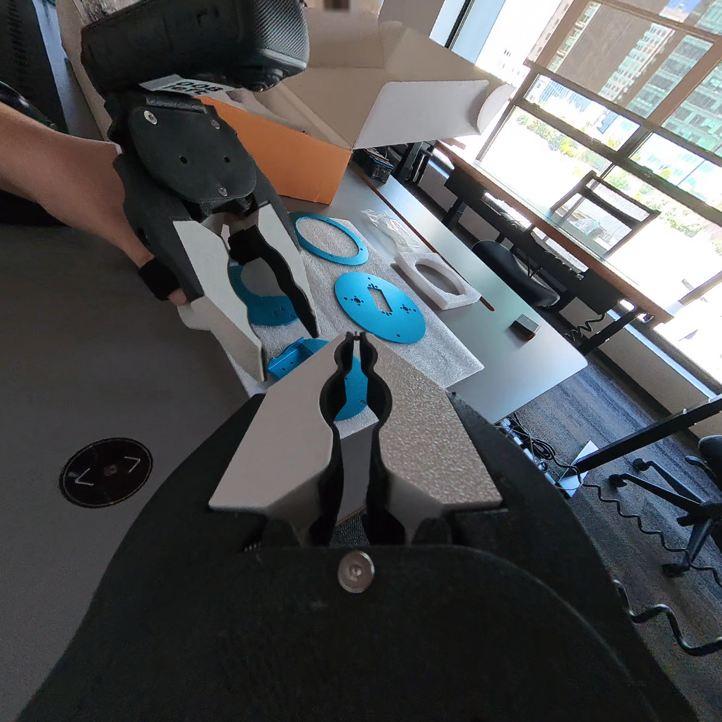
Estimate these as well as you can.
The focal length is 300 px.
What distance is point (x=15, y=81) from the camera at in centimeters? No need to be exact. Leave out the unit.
30
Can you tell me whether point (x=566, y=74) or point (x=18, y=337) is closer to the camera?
point (x=18, y=337)
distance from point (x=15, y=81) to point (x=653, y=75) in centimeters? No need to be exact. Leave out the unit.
395
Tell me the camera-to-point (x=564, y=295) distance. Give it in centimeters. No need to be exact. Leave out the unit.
173
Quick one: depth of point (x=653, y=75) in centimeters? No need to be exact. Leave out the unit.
242
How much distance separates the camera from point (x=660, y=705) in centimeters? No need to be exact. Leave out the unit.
4
